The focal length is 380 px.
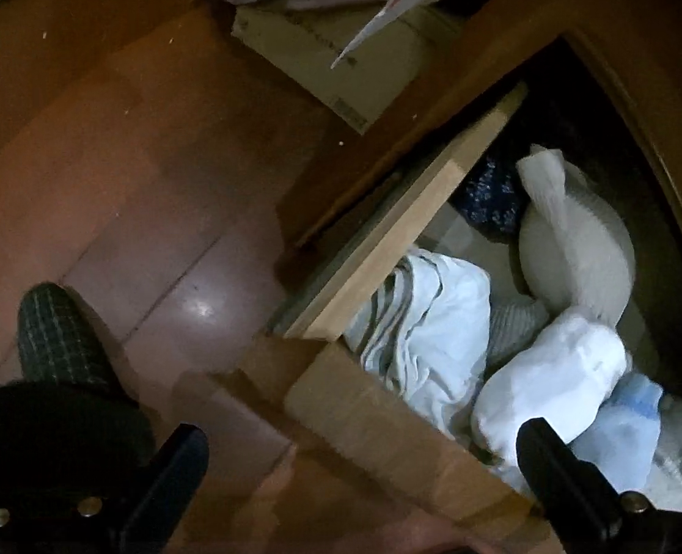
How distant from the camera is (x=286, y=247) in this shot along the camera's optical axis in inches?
17.93

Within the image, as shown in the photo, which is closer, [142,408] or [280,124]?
[142,408]

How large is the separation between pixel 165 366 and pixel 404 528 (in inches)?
15.32

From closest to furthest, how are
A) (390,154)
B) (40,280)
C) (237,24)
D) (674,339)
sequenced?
(390,154), (674,339), (40,280), (237,24)

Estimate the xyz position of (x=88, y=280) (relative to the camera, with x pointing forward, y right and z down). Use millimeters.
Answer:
(366, -292, -3)

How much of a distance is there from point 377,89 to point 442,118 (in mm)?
281

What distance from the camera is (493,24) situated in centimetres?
12.6

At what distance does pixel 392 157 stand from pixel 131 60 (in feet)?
1.504

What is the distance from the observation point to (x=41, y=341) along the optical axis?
0.283 metres

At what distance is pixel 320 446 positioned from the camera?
0.424 metres

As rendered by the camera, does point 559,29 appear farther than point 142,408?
No

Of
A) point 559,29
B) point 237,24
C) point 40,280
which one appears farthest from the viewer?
point 237,24

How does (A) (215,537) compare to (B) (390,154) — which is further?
(A) (215,537)

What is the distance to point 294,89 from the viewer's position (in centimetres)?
49.7

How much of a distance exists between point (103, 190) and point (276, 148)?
0.229 meters

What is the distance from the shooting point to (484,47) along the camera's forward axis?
0.449 feet

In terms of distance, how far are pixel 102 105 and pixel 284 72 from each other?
265 millimetres

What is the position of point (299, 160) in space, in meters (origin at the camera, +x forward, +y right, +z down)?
(0.481, -0.055, -0.154)

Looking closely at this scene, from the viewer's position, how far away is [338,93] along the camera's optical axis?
46.7cm

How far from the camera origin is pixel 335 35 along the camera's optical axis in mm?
387

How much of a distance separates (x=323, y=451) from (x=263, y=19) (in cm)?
57.5

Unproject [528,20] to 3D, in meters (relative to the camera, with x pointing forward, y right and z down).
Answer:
(0.113, 0.074, -0.107)

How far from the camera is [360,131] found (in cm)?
51.2
